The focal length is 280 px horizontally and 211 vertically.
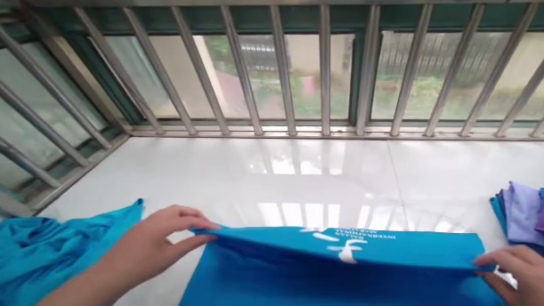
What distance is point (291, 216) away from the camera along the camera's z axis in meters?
1.24

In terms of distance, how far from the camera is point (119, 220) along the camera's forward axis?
0.61 m

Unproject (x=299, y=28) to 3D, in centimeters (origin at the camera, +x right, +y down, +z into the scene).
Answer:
(6.9, -36.2, 66.3)

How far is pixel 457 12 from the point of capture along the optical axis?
0.56 m

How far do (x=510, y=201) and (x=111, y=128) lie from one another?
1.10 metres

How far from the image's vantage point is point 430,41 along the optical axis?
71.9 cm

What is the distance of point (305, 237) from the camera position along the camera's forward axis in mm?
435

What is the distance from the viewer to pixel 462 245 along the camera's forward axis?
0.41 m

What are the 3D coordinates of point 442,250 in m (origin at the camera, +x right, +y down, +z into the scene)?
(0.278, 0.211, 0.388)

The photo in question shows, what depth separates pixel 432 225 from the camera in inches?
36.74

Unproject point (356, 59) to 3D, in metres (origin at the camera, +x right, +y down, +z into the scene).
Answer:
(0.219, -0.308, 0.708)

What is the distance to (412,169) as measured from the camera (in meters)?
0.82

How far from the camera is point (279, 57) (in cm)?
67.1
